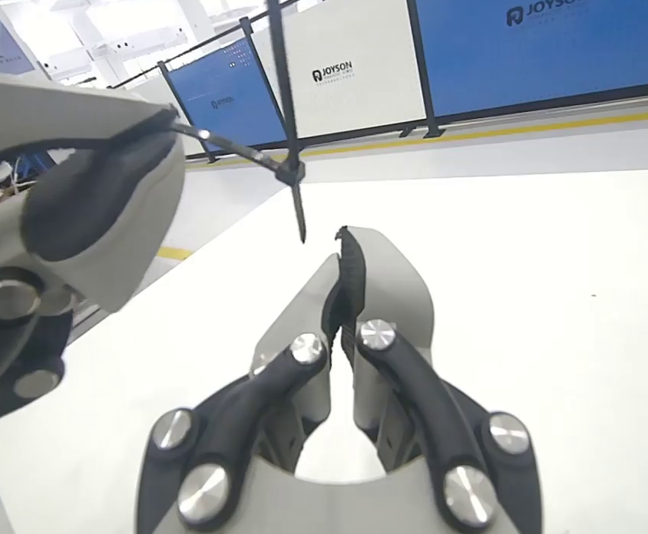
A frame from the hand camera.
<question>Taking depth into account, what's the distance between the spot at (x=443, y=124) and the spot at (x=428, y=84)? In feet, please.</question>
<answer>About 0.9 ft, straight-line.</answer>
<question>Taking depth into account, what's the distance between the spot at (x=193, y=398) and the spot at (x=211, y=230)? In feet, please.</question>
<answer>About 7.1 ft, straight-line.</answer>
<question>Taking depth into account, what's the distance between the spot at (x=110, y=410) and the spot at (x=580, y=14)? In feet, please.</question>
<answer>About 7.9 ft, straight-line.</answer>
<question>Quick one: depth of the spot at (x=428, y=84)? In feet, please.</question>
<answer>It's 7.4 ft away.</answer>
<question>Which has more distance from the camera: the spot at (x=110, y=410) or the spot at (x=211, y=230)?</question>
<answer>I'd go with the spot at (x=211, y=230).</answer>
